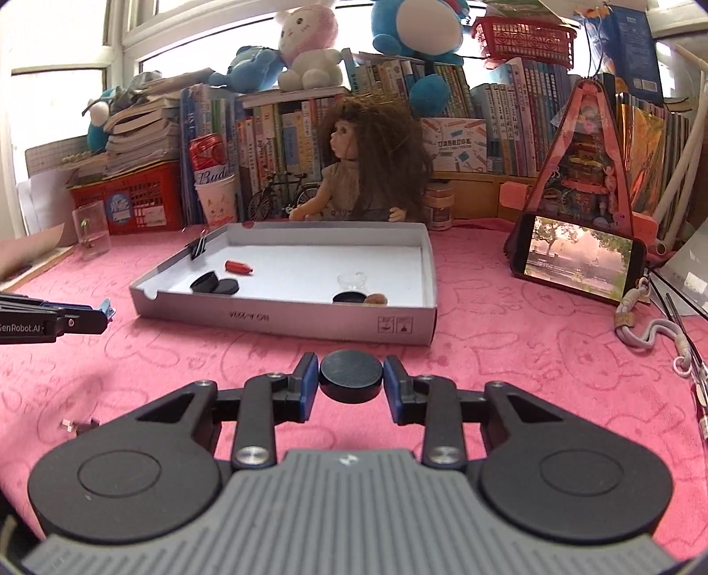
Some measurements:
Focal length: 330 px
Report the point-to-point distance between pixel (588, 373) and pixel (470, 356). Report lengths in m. Around 0.101 m
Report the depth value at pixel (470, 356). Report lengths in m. Around 0.239 m
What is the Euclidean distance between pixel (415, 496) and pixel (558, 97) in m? Around 0.690 m
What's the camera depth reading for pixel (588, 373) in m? Around 0.201 m
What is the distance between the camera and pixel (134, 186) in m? Around 0.610 m
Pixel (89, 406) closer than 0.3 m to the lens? Yes
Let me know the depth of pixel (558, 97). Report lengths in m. Around 0.465 m
